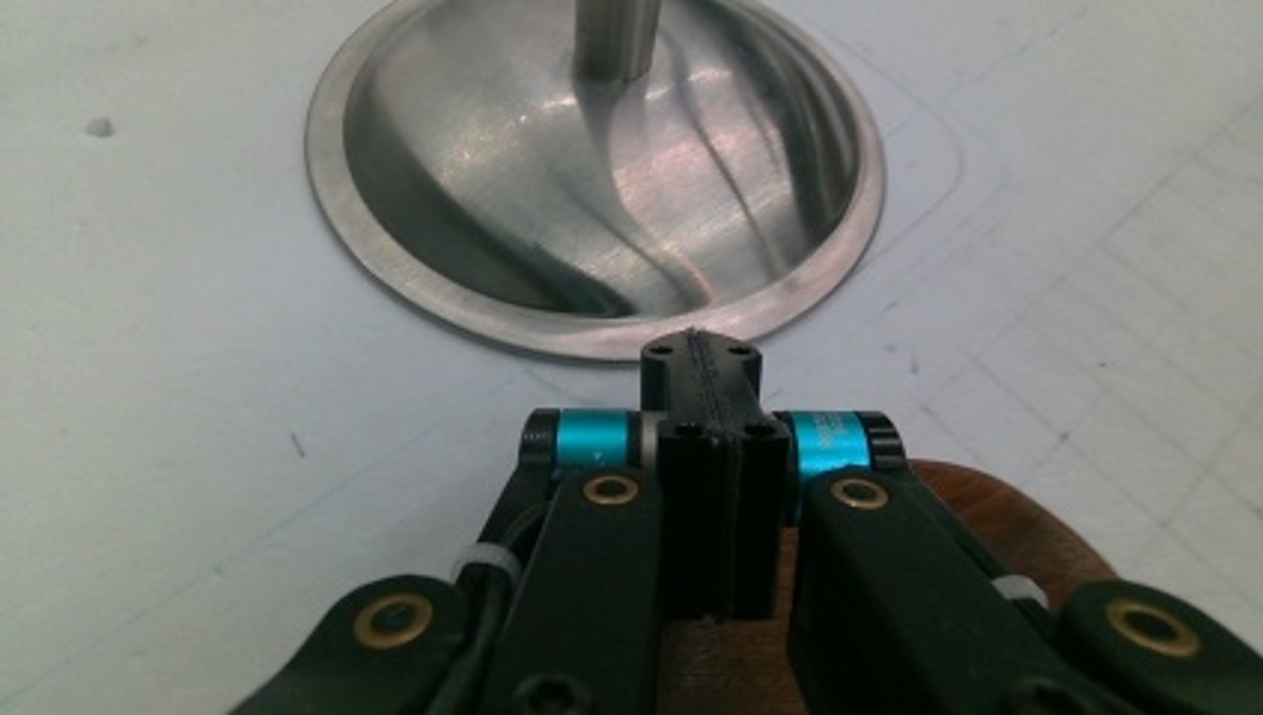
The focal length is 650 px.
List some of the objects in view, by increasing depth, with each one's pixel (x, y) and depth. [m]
- brown wooden disc: [731, 668]; 0.098 m
- round metal stand: [549, 177]; 0.153 m

